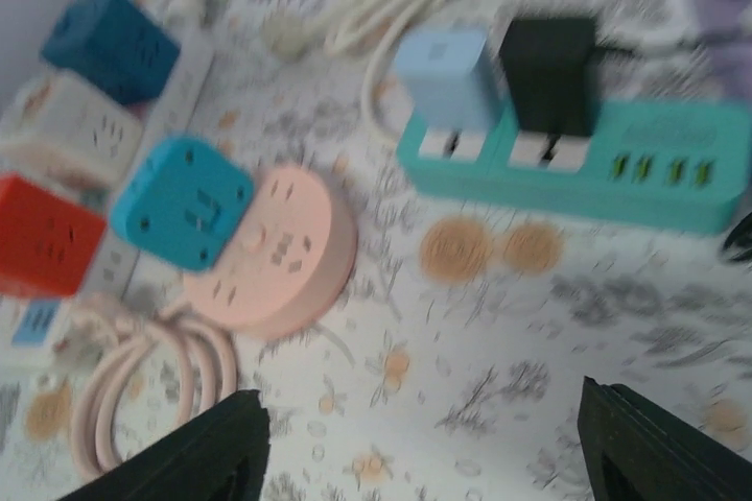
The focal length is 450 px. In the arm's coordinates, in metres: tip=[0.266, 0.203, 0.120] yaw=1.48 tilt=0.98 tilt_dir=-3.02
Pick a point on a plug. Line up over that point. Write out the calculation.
Plug: pixel (182, 204)
Where the gripper would land: (519, 456)
Error right in the image ≈ -0.148 m
Error up in the image ≈ 0.115 m
Image right, in the arm's axes = (cos(yaw), sin(yaw)) = (cos(1.48), sin(1.48)) = (0.091, 0.996)
Image up, in the arm's axes = (-sin(yaw), cos(yaw)) = (-0.996, 0.091)
Move = error right × image right + error up × image up = -0.148 × (0.091, 0.996) + 0.115 × (-0.996, 0.091) = (-0.128, -0.137) m
Target = tip + move = (0.266, 0.203) + (-0.128, -0.137) = (0.138, 0.066) m
Distance to move = √((-0.128)² + (-0.137)²) = 0.187 m
Already lined up (within 0.02 m)? 0.187 ≥ 0.02, so no
